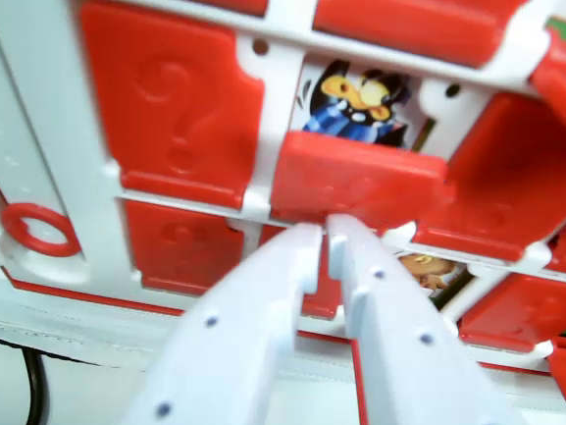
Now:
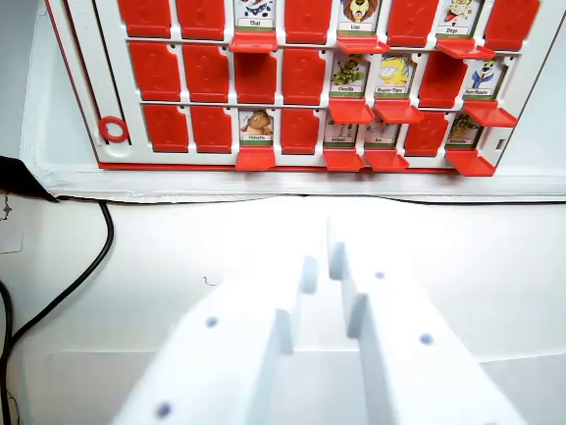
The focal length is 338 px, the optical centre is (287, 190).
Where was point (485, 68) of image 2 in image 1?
out of view
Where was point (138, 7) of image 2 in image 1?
out of view
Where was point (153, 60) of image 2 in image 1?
[176, 86]
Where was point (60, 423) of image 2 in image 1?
out of view
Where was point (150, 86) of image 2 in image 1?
[154, 163]
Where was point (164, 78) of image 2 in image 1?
[205, 147]
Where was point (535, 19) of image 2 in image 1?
out of view
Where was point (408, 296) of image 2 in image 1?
on the gripper
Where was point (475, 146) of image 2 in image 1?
out of view
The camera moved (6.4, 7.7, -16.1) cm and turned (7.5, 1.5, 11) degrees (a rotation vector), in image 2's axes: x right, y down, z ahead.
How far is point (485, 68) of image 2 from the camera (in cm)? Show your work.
Match in image 1: out of view, so can't triangulate
Depth by eye ≈ 23.4 cm
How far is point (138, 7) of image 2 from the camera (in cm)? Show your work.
Match in image 1: out of view, so can't triangulate
Depth by eye ≈ 19.8 cm
